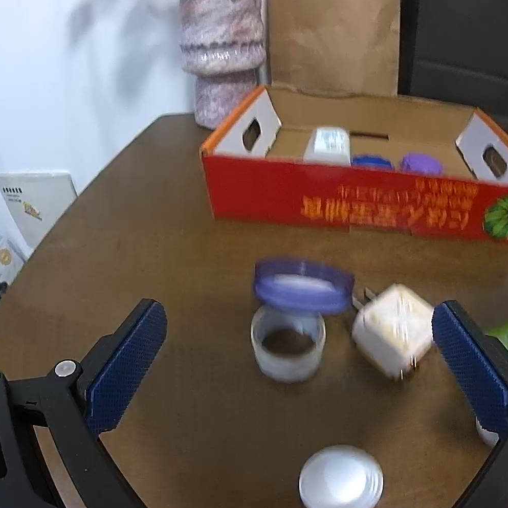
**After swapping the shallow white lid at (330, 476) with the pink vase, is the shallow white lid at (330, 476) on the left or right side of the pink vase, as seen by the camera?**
Left.

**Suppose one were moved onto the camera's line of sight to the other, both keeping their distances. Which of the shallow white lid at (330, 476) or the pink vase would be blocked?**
The pink vase.

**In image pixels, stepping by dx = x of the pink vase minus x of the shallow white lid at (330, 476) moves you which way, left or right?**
Left.

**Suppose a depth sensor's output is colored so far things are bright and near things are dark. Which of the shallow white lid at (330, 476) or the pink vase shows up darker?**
The shallow white lid.

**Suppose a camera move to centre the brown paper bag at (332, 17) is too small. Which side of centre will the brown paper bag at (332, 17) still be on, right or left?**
Right.

